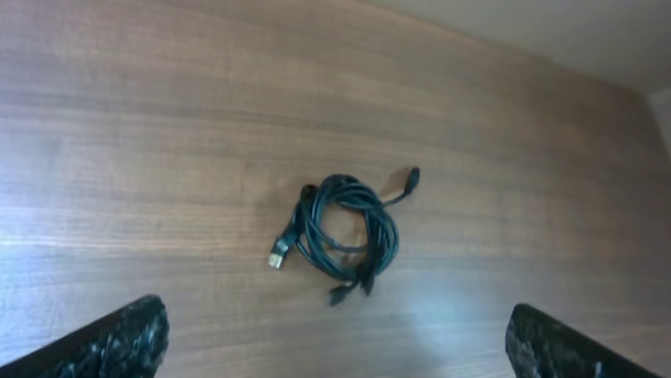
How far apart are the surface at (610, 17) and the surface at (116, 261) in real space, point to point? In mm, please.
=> 801 mm
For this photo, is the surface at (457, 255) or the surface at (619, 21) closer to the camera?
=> The surface at (457, 255)
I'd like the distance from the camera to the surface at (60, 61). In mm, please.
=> 341 mm
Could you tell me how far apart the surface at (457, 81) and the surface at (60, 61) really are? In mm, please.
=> 511 mm
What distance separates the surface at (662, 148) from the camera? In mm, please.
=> 788 mm
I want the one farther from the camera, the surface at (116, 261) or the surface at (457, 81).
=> The surface at (457, 81)
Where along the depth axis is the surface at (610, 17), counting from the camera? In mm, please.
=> 597 mm
